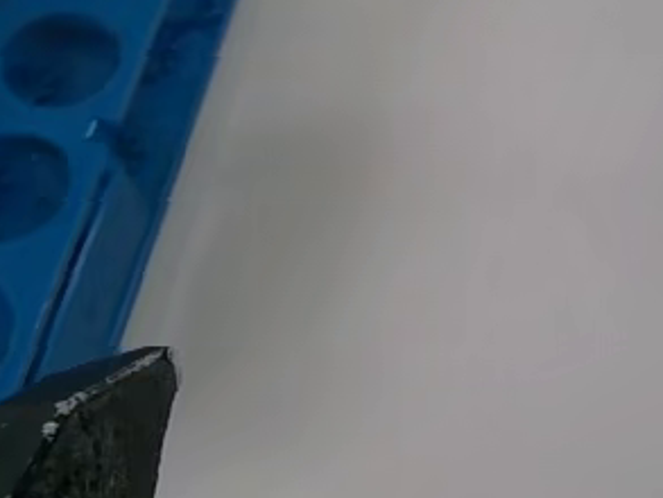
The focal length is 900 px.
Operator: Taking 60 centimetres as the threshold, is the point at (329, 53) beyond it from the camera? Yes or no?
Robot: no
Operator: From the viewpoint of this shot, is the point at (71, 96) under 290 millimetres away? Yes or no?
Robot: yes
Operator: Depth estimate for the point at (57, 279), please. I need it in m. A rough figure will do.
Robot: It's roughly 0.19 metres from the lens.
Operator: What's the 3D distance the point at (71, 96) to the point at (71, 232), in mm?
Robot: Somewhere around 42 millimetres.
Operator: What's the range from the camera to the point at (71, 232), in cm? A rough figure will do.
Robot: It's roughly 19 centimetres from the lens.
